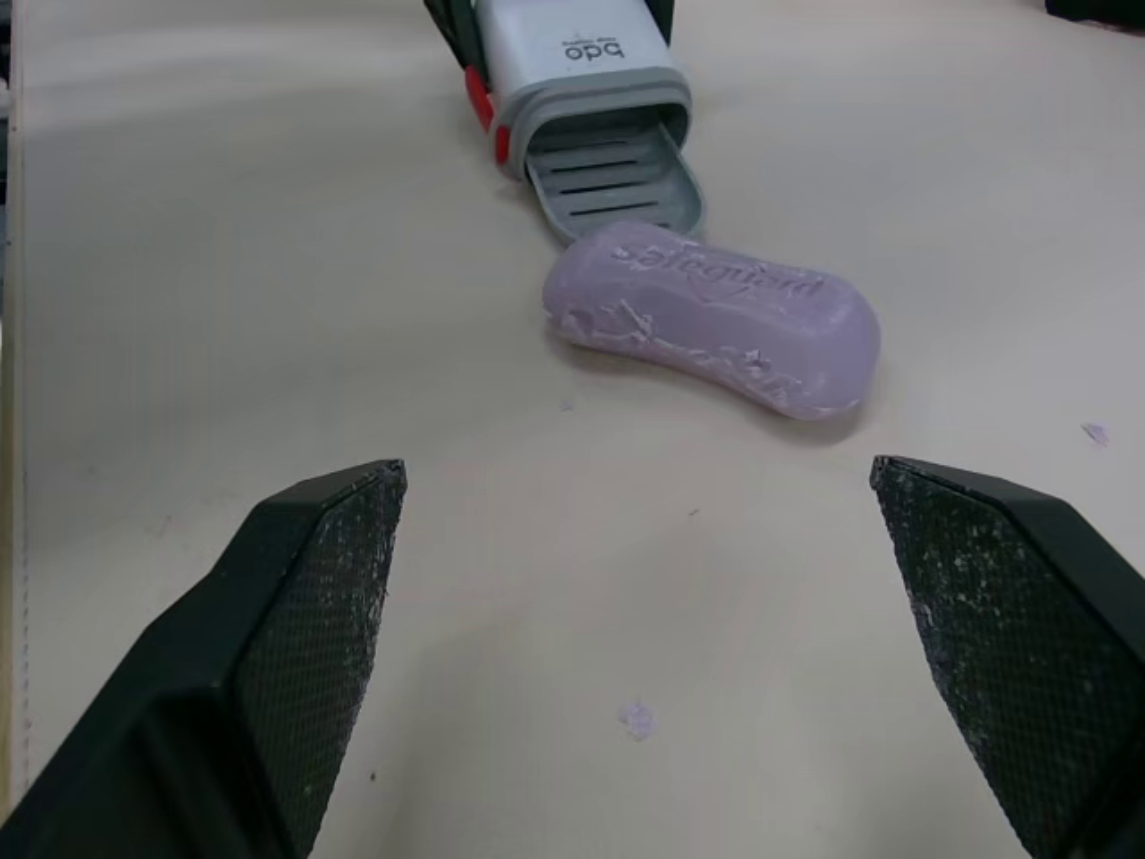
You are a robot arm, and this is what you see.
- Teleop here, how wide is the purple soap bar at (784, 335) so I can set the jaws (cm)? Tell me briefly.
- Looks like 3.2 cm.
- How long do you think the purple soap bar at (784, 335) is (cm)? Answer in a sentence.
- It measures roughly 8.2 cm.
